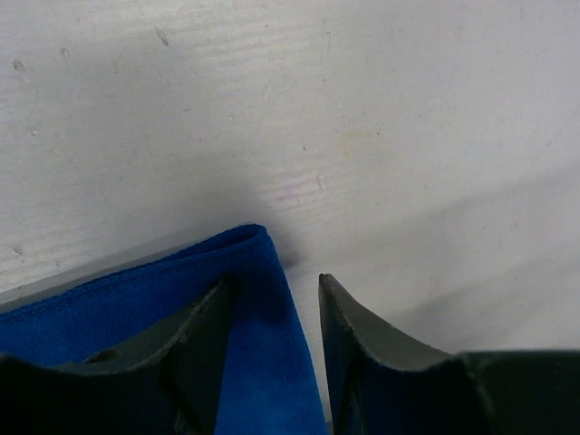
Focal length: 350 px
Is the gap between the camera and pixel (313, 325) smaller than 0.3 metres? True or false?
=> true
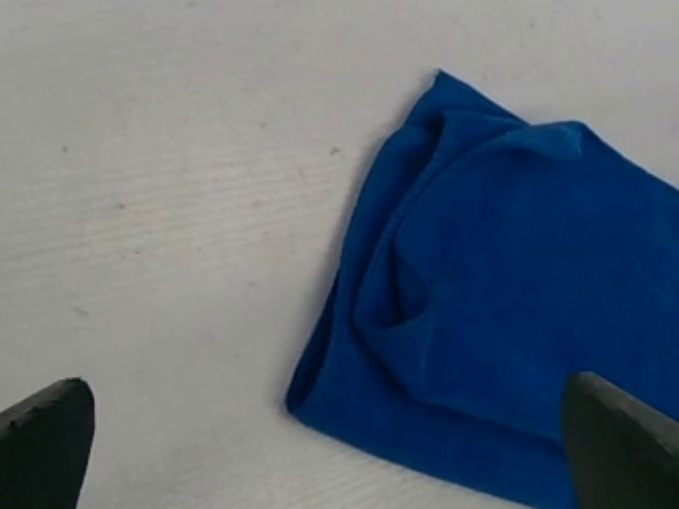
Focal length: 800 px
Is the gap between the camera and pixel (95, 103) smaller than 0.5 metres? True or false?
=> true
